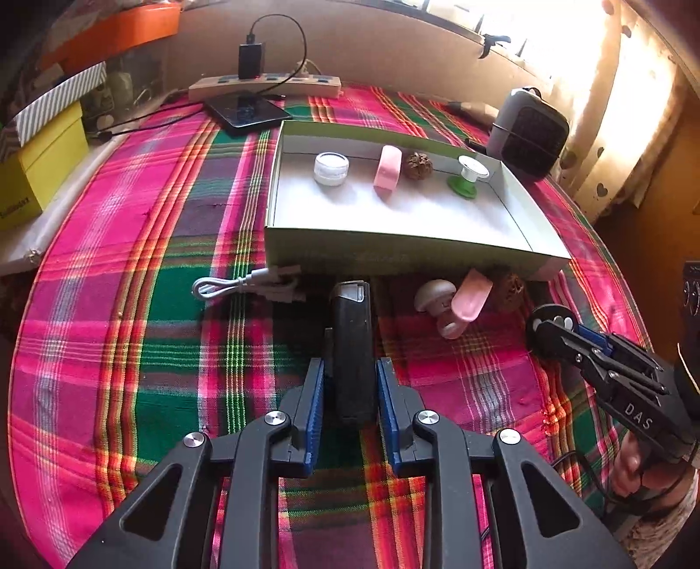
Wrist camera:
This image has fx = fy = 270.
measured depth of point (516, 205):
23 cm
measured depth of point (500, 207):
25 cm
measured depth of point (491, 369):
15 cm
